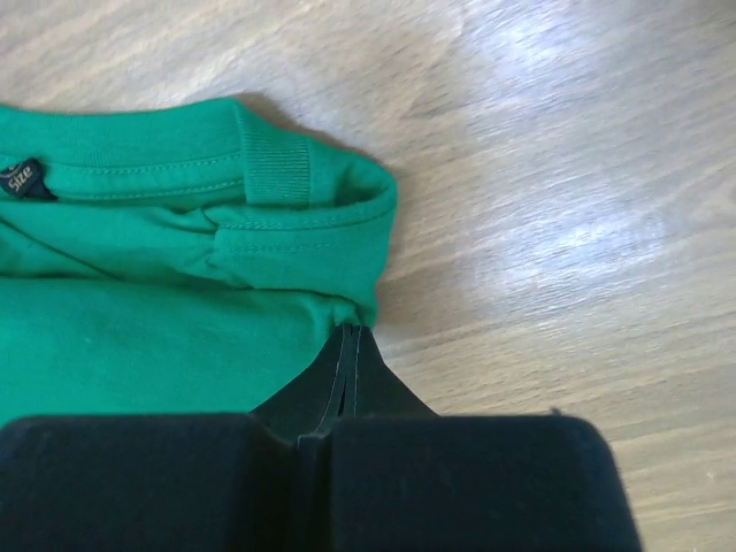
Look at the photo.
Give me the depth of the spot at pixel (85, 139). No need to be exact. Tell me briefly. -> The distance between the lens and the spot at pixel (85, 139) is 14 centimetres.
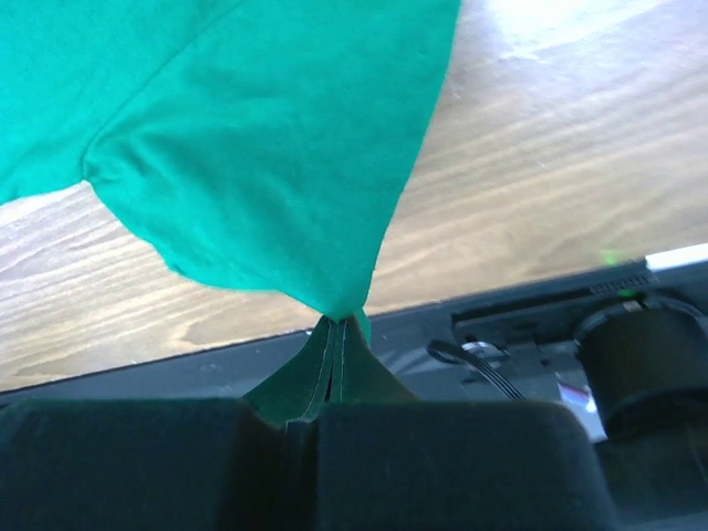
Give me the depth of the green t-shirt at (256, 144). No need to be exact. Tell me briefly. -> The distance between the lens and the green t-shirt at (256, 144) is 20 centimetres.
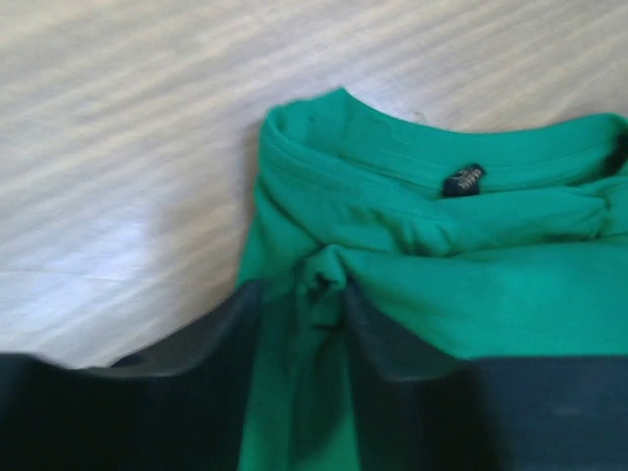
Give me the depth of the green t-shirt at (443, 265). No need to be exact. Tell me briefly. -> The distance between the lens and the green t-shirt at (443, 265) is 13 centimetres.
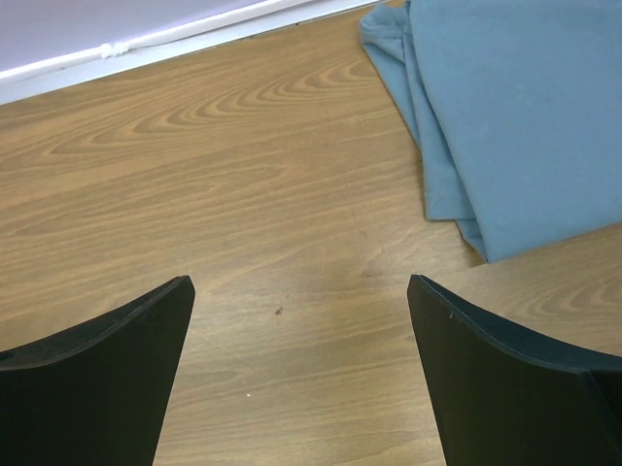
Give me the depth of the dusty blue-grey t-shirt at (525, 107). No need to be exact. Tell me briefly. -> The distance between the lens and the dusty blue-grey t-shirt at (525, 107) is 29 centimetres.
